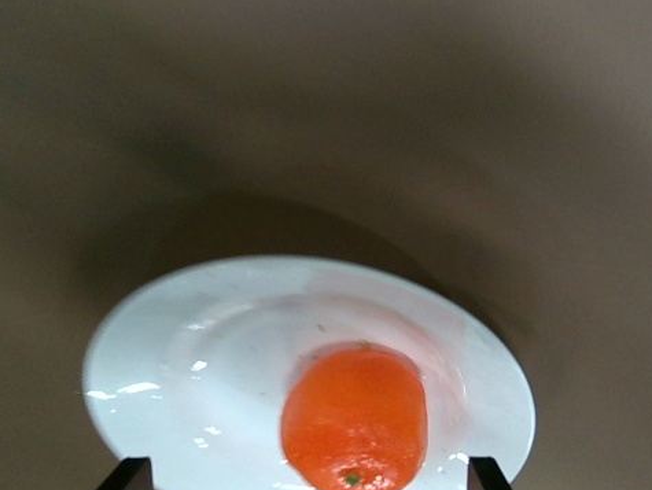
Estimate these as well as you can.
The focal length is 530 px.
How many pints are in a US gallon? 8 pints
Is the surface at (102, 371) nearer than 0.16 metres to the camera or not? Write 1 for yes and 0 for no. 0
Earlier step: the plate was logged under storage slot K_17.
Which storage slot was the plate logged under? The plate was logged under storage slot K_17.
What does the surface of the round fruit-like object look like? It is bright orange, with shiny highlights and a small green spot.
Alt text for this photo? Orange round item on a white plate
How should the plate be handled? Keep it level, gripping the rim
